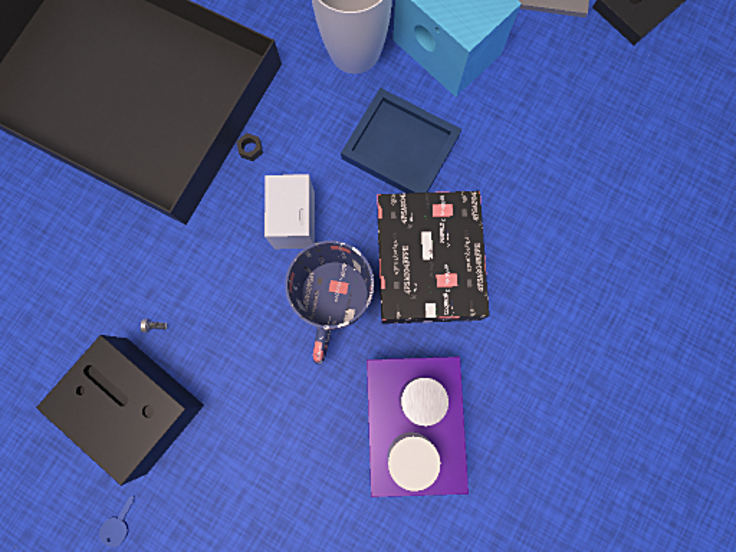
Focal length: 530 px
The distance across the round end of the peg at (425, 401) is 4.0 cm.
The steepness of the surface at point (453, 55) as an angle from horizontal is 90 degrees.
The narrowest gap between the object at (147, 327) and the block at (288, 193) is 13.9 cm.
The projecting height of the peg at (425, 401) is 4.7 cm.
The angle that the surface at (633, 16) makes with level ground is 1 degree.
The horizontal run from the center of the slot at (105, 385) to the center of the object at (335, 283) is 23.7 cm.
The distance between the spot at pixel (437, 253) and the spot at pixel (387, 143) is 15.2 cm.
